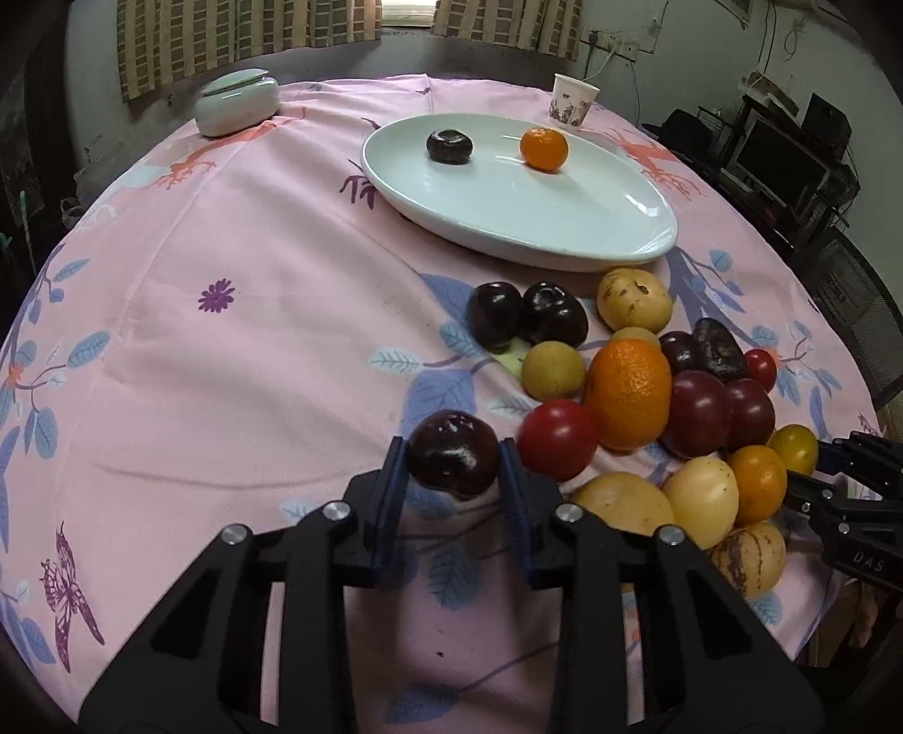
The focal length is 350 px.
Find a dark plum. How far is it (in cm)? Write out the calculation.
Pixel: (452, 459)
Edge pixels: (440, 491), (468, 413)
Span in the image = sqrt((468 - 440)^2 + (491 - 413)^2) = 83 px
Actual span: about 2.8 cm
Depth = focal length * actual span / span in the image = 350 * 2.8 / 83 = 11.8 cm
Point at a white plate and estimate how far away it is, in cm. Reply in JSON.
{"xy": [593, 226], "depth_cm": 23.7}
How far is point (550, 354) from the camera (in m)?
0.137
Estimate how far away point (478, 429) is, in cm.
11.6
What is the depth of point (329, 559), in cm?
6.2
